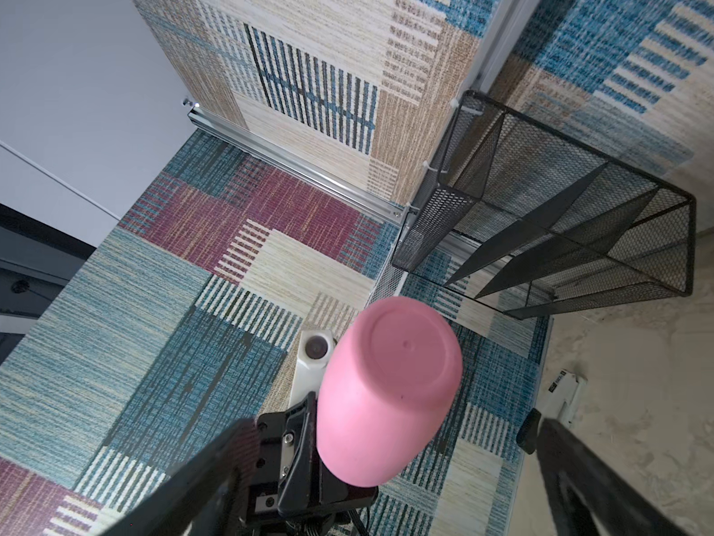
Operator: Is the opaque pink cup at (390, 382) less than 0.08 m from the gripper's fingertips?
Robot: yep
